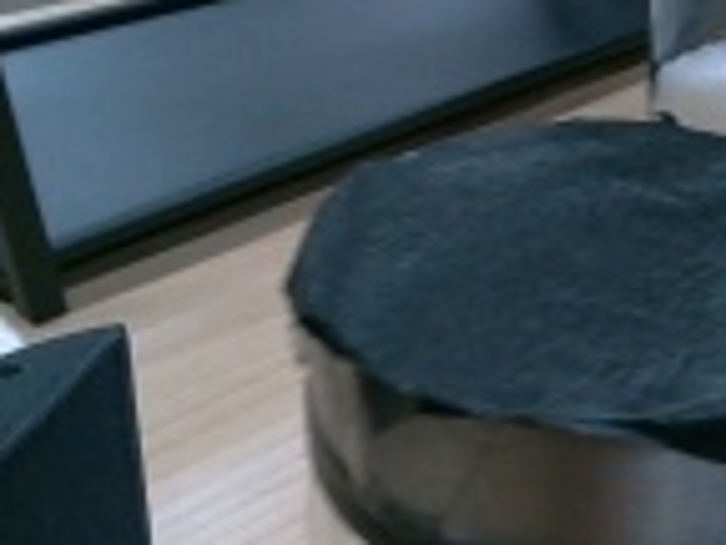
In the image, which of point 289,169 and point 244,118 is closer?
point 289,169

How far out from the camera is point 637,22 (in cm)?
45.1

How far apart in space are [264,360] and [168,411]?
27 millimetres

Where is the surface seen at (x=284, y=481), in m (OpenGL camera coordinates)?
(-0.015, -0.044, -0.235)

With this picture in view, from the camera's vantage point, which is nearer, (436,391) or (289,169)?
(436,391)

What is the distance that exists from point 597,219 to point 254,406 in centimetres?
16.8

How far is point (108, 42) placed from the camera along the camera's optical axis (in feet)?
1.55

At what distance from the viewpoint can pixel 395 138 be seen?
14.63 inches

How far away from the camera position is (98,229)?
0.31m

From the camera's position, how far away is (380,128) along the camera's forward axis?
0.36 metres

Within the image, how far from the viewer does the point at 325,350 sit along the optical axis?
0.295 ft

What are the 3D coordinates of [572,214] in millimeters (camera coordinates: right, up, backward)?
(20, 6, -103)

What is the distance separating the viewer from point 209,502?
232 mm

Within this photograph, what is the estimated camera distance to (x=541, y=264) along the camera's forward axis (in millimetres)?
96

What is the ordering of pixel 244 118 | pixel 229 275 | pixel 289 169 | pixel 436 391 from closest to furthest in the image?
pixel 436 391
pixel 229 275
pixel 289 169
pixel 244 118

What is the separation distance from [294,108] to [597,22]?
0.476 feet

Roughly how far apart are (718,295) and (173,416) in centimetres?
18.6

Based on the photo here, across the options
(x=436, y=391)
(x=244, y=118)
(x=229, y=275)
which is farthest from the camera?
(x=244, y=118)

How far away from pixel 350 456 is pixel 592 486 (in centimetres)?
2.2

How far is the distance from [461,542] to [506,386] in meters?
0.01

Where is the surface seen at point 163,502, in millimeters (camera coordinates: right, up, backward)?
(-40, -48, -233)

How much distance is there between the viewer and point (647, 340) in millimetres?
84
